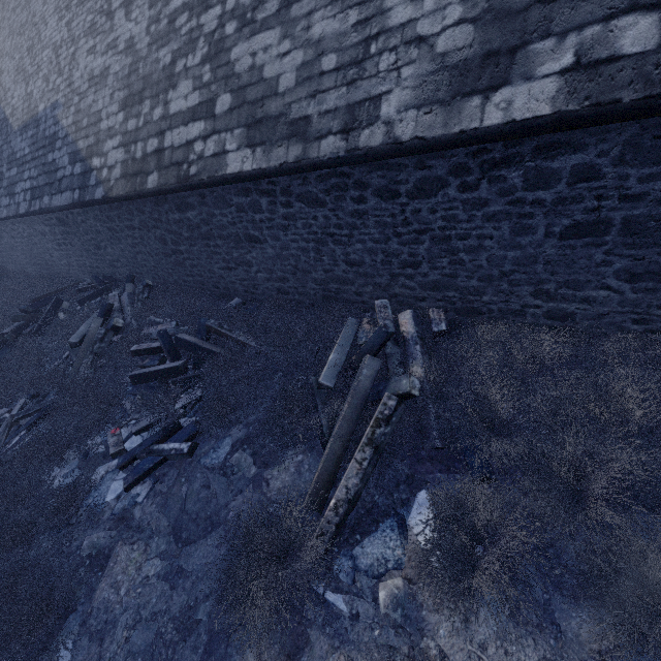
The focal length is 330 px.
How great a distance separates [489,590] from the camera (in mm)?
2680

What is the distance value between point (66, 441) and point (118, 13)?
8.51 meters

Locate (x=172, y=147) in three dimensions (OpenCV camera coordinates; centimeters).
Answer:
(-265, -308, 556)

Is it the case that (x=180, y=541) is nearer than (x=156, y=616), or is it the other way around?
(x=156, y=616)

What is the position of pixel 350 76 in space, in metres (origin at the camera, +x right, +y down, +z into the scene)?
(0.23, -2.86, 3.73)

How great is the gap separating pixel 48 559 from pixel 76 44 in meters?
10.5

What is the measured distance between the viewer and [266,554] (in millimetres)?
3459

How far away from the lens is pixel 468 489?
3262 mm

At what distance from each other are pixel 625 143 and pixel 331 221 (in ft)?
10.4

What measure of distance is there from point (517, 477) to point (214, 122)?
6178 mm

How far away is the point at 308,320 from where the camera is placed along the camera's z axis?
6090 mm

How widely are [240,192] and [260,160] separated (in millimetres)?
927

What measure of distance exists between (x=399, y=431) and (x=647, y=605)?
2302 millimetres

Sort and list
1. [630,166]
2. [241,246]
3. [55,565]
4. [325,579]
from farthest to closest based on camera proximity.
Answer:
[241,246] → [55,565] → [325,579] → [630,166]

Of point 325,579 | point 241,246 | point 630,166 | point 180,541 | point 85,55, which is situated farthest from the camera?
point 85,55

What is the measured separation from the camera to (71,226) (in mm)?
9094

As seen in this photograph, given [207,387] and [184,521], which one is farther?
[207,387]

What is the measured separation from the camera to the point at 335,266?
5.39m

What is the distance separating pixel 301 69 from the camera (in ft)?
13.5

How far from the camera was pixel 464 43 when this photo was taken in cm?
306

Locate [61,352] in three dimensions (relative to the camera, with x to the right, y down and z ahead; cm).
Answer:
(-667, 55, 820)

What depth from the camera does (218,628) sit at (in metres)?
3.31
